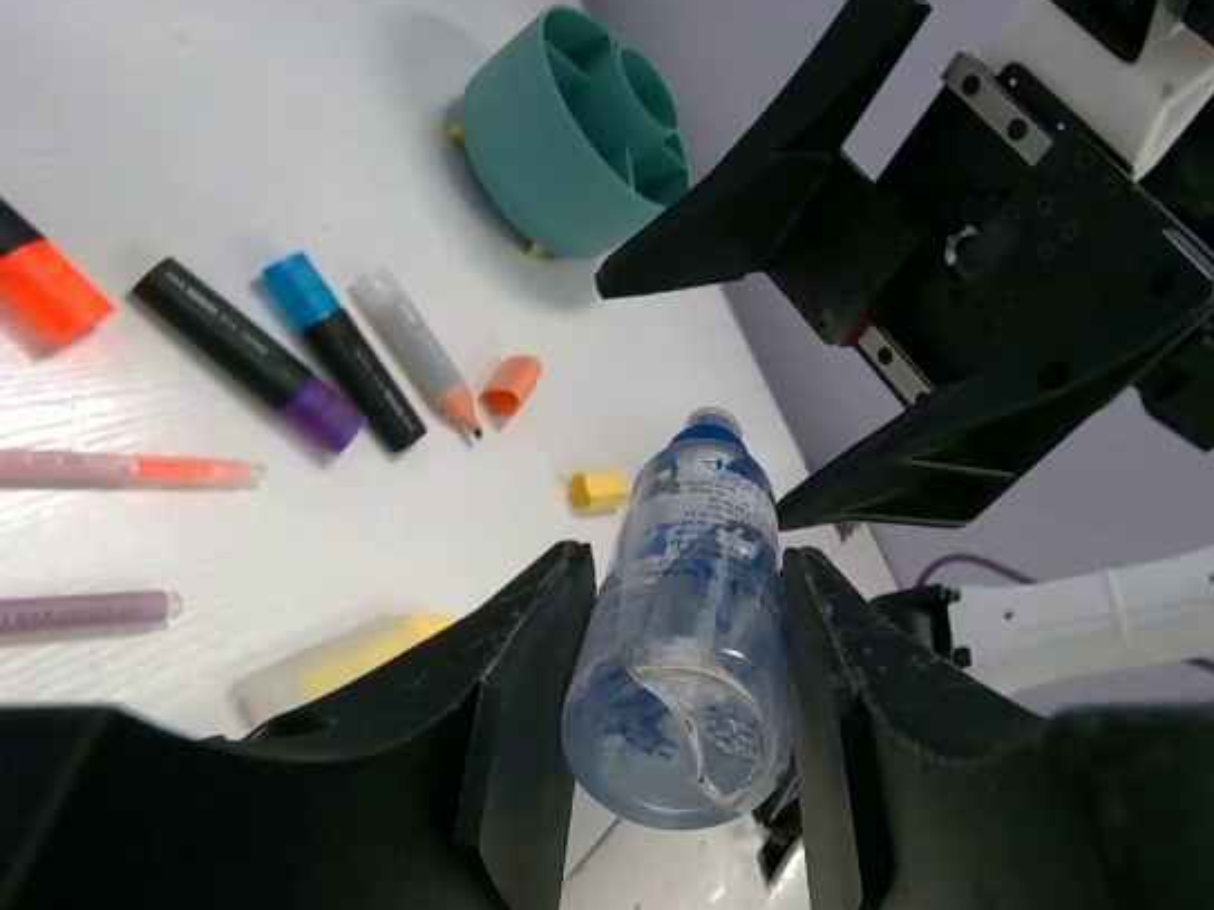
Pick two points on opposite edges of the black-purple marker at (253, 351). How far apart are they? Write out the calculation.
Actual size ≈ 2.3 cm
Opposite edges: (233, 376), (267, 334)
Size in the image = √((267 − 233)² + (376 − 334)²) = 54 px
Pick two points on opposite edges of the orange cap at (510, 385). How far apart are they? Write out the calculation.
Actual size ≈ 4.3 cm
Opposite edges: (490, 413), (531, 357)
Size in the image = √((531 − 490)² + (413 − 357)²) = 69 px
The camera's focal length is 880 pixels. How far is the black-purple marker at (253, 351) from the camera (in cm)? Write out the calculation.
Depth = focal length × actual size ÷ size in the image = 880 × 2.3 ÷ 54 = 37.5 cm
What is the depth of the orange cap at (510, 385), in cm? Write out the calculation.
Depth = focal length × actual size ÷ size in the image = 880 × 4.3 ÷ 69 = 54.8 cm
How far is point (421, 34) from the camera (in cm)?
58.4
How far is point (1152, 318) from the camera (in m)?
0.215
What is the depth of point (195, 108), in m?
0.410
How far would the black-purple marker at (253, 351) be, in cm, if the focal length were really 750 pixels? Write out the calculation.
Depth = focal length × actual size ÷ size in the image = 750 × 2.3 ÷ 54 = 31.9 cm
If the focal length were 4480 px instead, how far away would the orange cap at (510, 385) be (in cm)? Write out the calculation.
Depth = focal length × actual size ÷ size in the image = 4480 × 4.3 ÷ 69 = 279.2 cm
